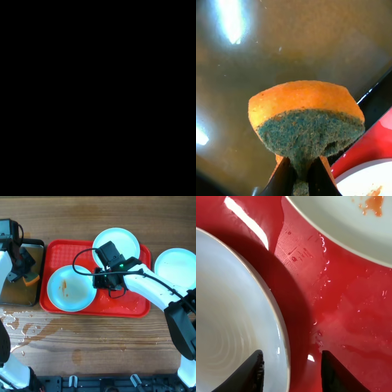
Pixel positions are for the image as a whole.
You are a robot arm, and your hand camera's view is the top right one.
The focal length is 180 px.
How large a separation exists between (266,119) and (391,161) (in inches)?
6.90

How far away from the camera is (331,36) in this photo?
0.525ft

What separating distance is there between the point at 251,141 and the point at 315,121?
0.126m

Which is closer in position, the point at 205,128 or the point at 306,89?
the point at 306,89

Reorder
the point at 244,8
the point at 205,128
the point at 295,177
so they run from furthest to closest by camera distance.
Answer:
the point at 205,128
the point at 244,8
the point at 295,177

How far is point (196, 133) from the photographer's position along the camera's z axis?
0.176m

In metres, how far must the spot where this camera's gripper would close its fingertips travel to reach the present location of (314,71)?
0.094

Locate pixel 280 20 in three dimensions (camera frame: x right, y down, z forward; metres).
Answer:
(-0.012, -0.068, 0.156)

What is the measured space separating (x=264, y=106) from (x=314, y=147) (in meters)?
0.027

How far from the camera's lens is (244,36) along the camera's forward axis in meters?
0.158

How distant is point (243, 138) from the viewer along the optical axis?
7.03 inches

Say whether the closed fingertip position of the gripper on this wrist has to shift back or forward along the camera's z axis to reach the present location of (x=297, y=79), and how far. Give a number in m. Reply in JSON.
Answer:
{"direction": "forward", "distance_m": 0.072}

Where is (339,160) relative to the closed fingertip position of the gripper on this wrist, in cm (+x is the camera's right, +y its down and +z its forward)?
(4.5, 3.3, 9.3)

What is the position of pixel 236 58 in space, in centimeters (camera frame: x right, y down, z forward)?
(-5.2, -3.5, 16.2)

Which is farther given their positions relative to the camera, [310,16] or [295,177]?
[310,16]

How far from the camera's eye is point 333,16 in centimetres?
15.6

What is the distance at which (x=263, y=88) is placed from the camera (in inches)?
6.65

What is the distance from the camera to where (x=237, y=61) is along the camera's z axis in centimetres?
16.3

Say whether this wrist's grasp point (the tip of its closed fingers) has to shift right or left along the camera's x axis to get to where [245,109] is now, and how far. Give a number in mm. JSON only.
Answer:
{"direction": "left", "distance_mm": 50}

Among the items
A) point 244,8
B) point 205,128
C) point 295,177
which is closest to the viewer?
point 295,177

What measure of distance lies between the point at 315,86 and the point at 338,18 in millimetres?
107

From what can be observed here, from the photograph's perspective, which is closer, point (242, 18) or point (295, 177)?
point (295, 177)

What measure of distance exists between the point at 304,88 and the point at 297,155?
0.029 metres

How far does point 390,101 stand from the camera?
14.7cm

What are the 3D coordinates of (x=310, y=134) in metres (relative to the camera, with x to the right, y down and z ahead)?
(0.007, 0.015, 0.072)

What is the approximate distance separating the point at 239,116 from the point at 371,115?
0.405ft

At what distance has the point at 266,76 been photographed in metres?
0.166
